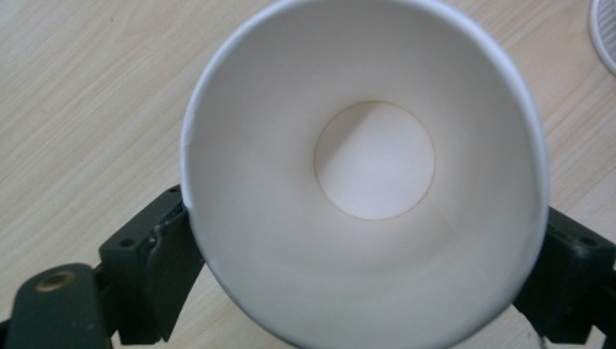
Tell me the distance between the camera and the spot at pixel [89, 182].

I'd say 0.178 m.

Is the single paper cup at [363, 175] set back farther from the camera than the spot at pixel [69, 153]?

No.

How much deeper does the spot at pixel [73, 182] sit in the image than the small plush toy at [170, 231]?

This image doesn't seem to have a small plush toy in it.

